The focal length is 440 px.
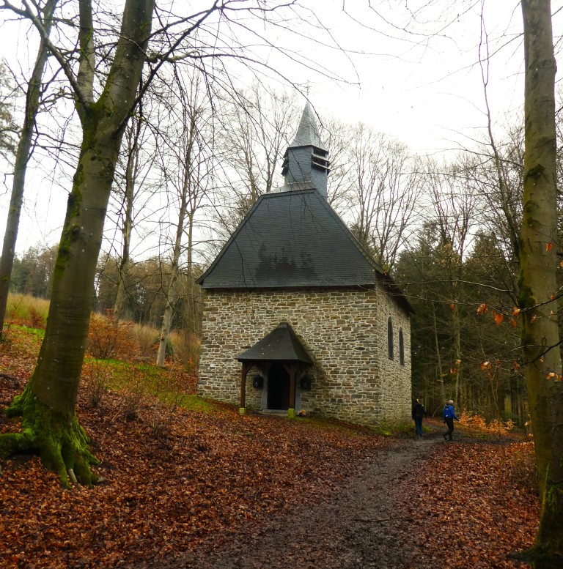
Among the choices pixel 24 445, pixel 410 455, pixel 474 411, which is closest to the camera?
pixel 24 445

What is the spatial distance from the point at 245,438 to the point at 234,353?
682 centimetres

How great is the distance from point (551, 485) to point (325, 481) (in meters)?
4.52

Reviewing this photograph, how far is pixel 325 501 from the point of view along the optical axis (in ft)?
20.2

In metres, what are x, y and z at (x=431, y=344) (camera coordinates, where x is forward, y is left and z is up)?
(28.12, -9.53, -3.82)

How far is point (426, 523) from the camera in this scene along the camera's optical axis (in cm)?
518

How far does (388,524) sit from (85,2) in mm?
7061

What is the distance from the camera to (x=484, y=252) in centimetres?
747

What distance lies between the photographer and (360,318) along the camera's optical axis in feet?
48.5

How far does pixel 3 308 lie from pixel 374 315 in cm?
1049

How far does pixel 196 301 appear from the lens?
27000 mm

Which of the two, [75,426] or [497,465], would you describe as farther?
[497,465]

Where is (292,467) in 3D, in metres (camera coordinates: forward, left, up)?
(7.75, -0.20, -3.21)

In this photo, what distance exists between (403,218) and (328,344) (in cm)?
1493

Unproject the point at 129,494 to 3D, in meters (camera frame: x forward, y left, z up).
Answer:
(4.88, 1.68, -2.32)

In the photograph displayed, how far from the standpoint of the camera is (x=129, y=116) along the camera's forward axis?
4.86 meters

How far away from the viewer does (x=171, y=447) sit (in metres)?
6.82

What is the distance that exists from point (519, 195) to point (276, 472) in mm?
5818

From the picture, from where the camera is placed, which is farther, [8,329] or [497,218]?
[8,329]

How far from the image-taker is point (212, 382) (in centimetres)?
1586

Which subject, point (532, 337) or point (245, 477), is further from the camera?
point (245, 477)

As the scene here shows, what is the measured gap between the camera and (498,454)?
1059cm

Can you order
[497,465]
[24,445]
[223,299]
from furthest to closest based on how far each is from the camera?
[223,299]
[497,465]
[24,445]
